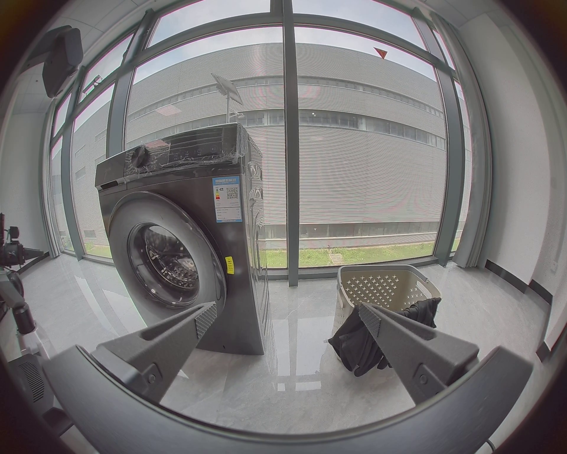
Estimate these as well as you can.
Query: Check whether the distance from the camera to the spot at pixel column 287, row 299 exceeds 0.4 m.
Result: Yes.
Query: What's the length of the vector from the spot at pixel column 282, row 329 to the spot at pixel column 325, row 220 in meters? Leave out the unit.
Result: 0.745
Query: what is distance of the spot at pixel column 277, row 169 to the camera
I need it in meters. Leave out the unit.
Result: 0.951
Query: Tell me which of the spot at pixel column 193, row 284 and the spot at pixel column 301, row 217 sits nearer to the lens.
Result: spot at pixel column 193, row 284
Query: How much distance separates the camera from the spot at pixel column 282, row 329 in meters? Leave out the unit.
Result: 0.692
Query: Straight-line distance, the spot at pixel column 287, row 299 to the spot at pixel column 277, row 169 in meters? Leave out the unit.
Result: 0.833
